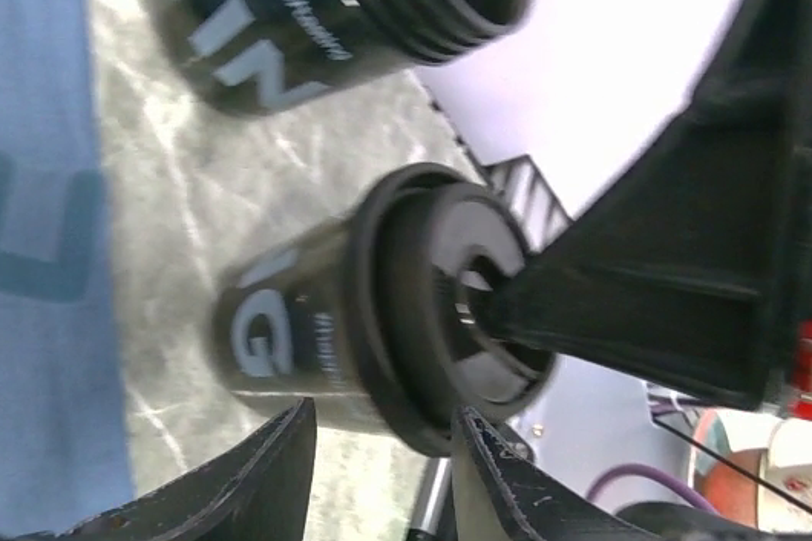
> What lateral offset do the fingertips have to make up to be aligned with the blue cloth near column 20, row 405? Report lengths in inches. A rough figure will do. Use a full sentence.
To line the gripper up with the blue cloth near column 20, row 405, it needs to move 4 inches to the left.
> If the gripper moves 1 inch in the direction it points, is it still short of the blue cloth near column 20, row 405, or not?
no
